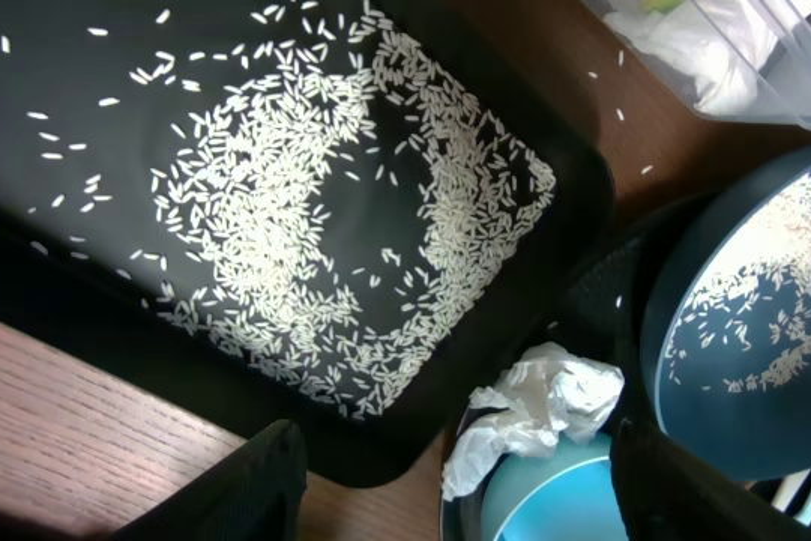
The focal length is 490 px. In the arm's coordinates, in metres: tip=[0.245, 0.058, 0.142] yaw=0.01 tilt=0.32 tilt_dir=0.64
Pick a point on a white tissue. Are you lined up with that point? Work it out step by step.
White tissue: at (557, 389)
Where the gripper would land: (378, 262)
Offset right in the image ≈ 0.082 m
Offset up in the image ≈ -0.062 m
Image right, in the arm's axes = (cos(yaw), sin(yaw)) = (cos(0.01), sin(0.01)) = (1.000, 0.010)
Image up, in the arm's axes = (-sin(yaw), cos(yaw)) = (-0.010, 1.000)
Move = offset right * image right + offset up * image up = 0.082 * (1.000, 0.010) + (-0.062) * (-0.010, 1.000) = (0.083, -0.061) m
New position = tip + move = (0.245, 0.058) + (0.083, -0.061) = (0.328, -0.003) m
Length of the move = sqrt(0.083^2 + (-0.061)^2) = 0.103 m
Lined up (within 0.02 m)? 0.103 >= 0.02, so no
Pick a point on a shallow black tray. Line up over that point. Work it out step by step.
Shallow black tray: at (68, 302)
Where the gripper would land: (378, 262)
Offset right in the image ≈ -0.125 m
Offset up in the image ≈ -0.007 m
Image right, in the arm's axes = (cos(yaw), sin(yaw)) = (cos(0.01), sin(0.01)) = (1.000, 0.010)
Image up, in the arm's axes = (-sin(yaw), cos(yaw)) = (-0.010, 1.000)
Move = offset right * image right + offset up * image up = -0.125 * (1.000, 0.010) + (-0.007) * (-0.010, 1.000) = (-0.125, -0.008) m
New position = tip + move = (0.245, 0.058) + (-0.125, -0.008) = (0.120, 0.050) m
Length of the move = sqrt((-0.125)^2 + (-0.008)^2) = 0.125 m
Already lined up (within 0.02 m)? 0.125 >= 0.02, so no
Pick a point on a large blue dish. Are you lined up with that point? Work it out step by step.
Large blue dish: at (765, 435)
Where the gripper would land: (378, 262)
Offset right in the image ≈ 0.231 m
Offset up in the image ≈ -0.118 m
Image right, in the arm's axes = (cos(yaw), sin(yaw)) = (cos(0.01), sin(0.01)) = (1.000, 0.010)
Image up, in the arm's axes = (-sin(yaw), cos(yaw)) = (-0.010, 1.000)
Move = offset right * image right + offset up * image up = 0.231 * (1.000, 0.010) + (-0.118) * (-0.010, 1.000) = (0.232, -0.116) m
New position = tip + move = (0.245, 0.058) + (0.232, -0.116) = (0.477, -0.058) m
Length of the move = sqrt(0.232^2 + (-0.116)^2) = 0.259 m
Lined up (within 0.02 m)? 0.259 >= 0.02, so no
